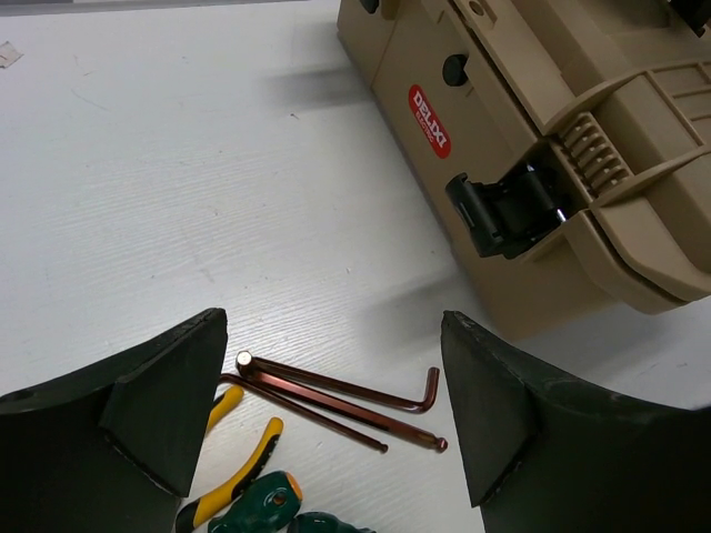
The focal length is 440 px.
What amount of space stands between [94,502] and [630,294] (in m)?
0.266

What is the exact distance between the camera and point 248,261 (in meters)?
0.373

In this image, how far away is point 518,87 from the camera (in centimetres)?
26.7

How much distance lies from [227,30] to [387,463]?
0.466 m

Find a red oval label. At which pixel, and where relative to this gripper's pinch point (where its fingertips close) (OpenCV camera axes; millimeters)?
(430, 121), offset (80, -150, 238)

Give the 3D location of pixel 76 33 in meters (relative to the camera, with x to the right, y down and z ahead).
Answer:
(-0.267, -0.233, 0.424)

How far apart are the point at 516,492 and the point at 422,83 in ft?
1.188

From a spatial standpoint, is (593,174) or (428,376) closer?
(593,174)

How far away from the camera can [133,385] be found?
0.290 ft

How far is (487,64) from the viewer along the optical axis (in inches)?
11.20

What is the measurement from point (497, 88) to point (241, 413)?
11.35 inches

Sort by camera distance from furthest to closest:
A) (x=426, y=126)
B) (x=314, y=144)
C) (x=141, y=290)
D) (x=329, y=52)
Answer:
1. (x=329, y=52)
2. (x=314, y=144)
3. (x=426, y=126)
4. (x=141, y=290)

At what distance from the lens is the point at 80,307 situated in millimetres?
325

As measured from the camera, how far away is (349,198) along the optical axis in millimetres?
426

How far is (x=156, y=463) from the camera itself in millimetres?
98

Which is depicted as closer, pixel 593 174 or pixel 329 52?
pixel 593 174

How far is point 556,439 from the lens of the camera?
0.066 metres

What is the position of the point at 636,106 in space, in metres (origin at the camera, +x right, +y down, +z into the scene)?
(0.158, -0.090, 0.235)
